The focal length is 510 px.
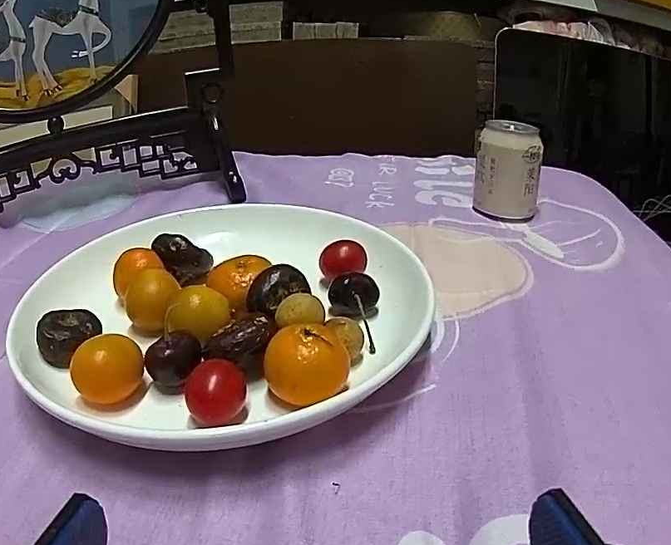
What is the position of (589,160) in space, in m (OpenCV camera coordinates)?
(0.568, -0.269, 1.042)

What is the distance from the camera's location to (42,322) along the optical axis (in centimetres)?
26.6

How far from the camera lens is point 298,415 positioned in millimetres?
198

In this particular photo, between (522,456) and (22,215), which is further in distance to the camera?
(22,215)

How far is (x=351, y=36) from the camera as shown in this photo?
1.145 m

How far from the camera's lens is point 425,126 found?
1.143 m

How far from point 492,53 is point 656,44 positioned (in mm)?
512

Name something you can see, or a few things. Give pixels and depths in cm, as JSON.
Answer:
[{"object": "white plate", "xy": [396, 257], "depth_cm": 33.9}, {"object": "pale drink can", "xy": [508, 169], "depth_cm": 45.5}]

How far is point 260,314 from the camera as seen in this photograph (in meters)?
0.257

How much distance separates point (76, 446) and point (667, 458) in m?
0.297

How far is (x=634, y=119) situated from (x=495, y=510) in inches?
43.15

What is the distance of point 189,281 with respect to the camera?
1.143 ft

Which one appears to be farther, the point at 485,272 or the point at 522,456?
the point at 485,272

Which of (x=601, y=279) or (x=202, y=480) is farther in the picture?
(x=601, y=279)

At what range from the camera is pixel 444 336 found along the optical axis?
303mm

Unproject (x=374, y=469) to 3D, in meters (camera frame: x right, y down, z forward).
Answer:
(0.018, 0.087, 0.215)

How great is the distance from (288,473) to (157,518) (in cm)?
6.2

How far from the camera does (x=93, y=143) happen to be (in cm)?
51.2
